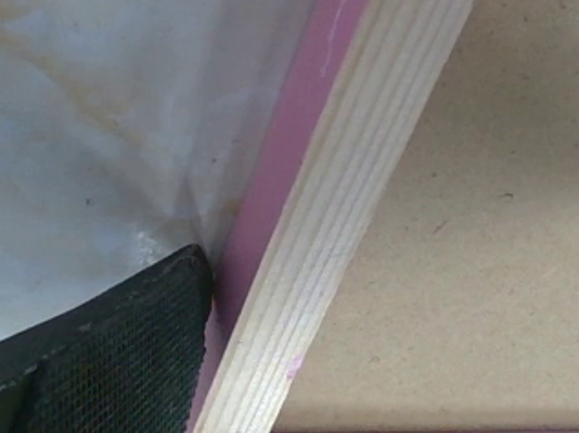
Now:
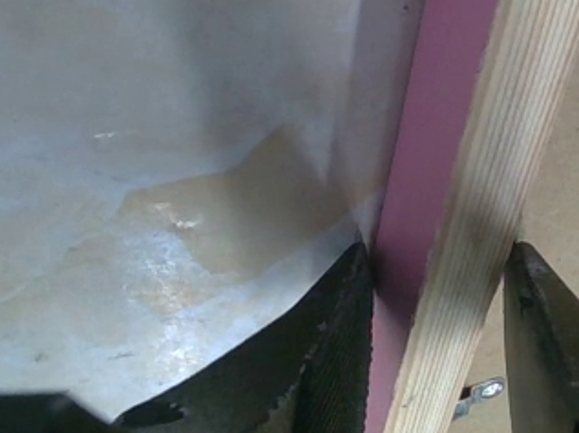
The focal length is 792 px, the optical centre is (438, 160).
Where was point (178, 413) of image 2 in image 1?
on the gripper
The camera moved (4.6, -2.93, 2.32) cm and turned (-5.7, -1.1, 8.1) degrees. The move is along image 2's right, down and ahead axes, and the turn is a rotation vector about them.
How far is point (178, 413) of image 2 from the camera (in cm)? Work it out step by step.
In image 1: it moves with the camera, so can't triangulate
Depth by eye ≈ 7.3 cm
